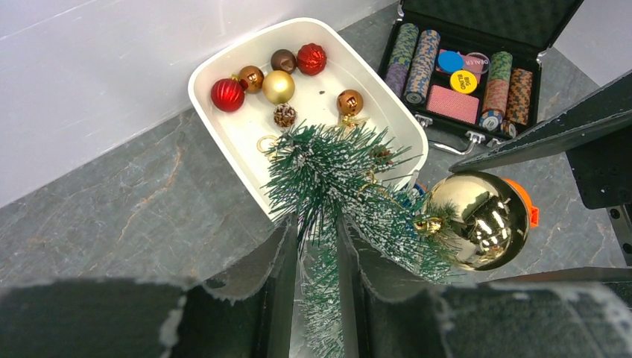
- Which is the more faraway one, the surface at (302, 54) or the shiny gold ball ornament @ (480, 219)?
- the surface at (302, 54)
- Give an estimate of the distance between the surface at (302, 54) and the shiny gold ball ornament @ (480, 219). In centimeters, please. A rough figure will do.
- around 50 cm
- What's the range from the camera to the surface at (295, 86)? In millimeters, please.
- around 608 mm
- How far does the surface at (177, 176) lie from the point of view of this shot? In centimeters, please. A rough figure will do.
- around 54 cm
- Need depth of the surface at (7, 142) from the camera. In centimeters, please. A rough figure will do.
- around 44 cm
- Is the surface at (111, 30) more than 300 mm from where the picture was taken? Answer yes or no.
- yes
